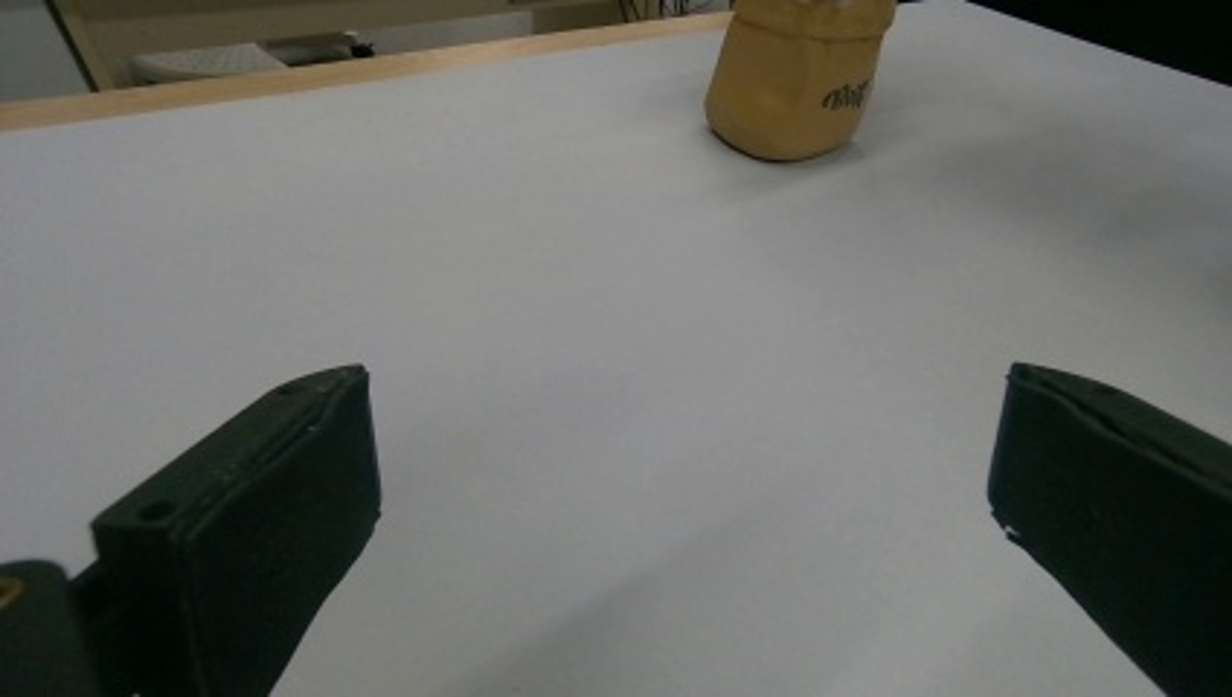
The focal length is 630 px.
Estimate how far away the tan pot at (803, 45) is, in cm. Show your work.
Real size ≈ 7.8 cm
Edge pixels: (713, 79), (873, 79)
Size in the image = 873 - 713 = 160 px
Depth = focal length · real size / size in the image = 630 · 7.8 / 160 = 30.7 cm
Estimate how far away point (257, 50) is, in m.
1.607
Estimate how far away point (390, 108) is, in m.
0.336
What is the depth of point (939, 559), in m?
0.162
